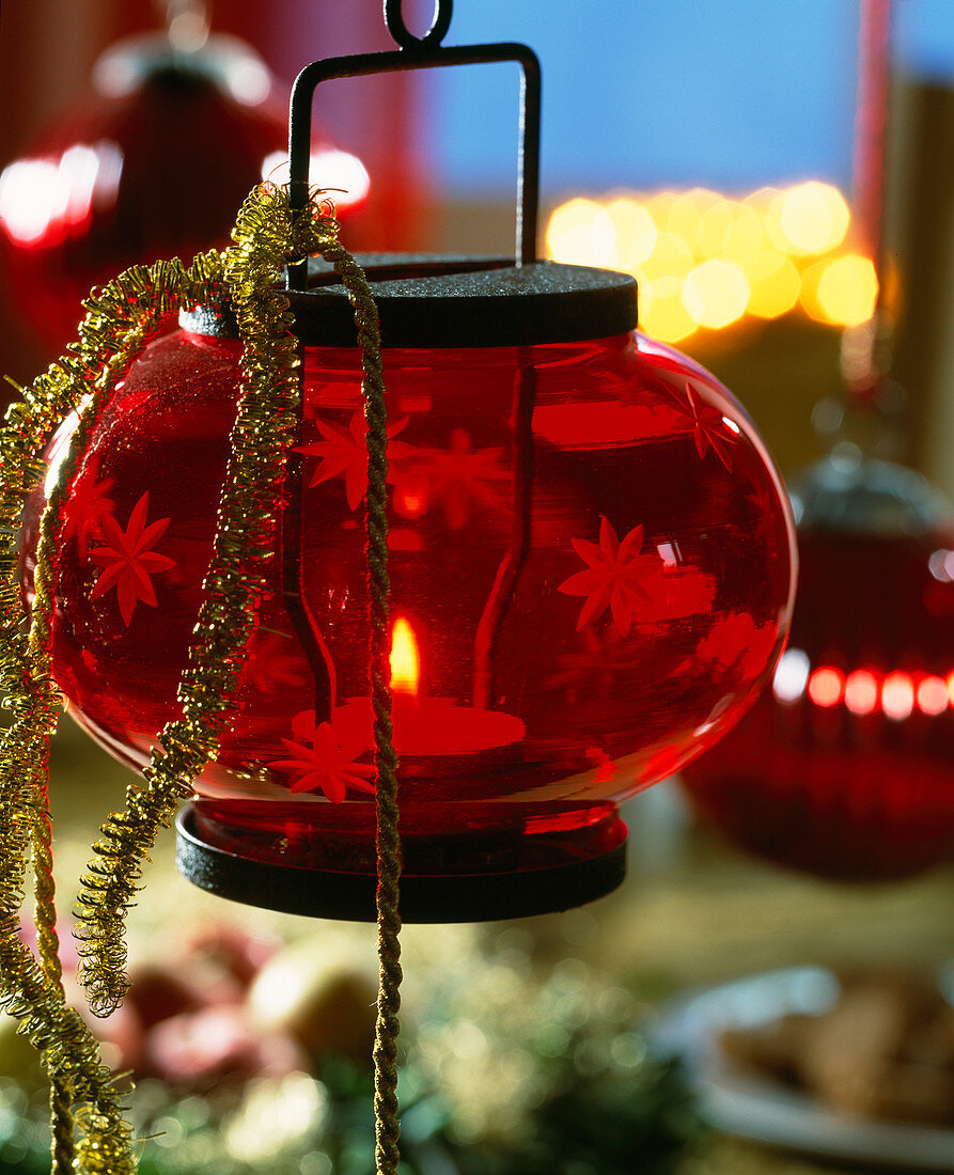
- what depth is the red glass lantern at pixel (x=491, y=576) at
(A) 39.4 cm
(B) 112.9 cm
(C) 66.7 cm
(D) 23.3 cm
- (A) 39.4 cm
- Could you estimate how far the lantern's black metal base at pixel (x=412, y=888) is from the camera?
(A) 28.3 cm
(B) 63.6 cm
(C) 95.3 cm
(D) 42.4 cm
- (D) 42.4 cm
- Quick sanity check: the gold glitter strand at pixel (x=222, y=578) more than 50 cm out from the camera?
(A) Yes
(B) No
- (B) No
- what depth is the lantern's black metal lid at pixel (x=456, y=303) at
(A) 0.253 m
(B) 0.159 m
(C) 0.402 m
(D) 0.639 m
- (C) 0.402 m
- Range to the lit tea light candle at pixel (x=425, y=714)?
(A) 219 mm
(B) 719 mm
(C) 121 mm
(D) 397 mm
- (D) 397 mm
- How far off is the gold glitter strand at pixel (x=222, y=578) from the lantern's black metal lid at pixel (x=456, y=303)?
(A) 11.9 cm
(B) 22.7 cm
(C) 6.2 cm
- (C) 6.2 cm
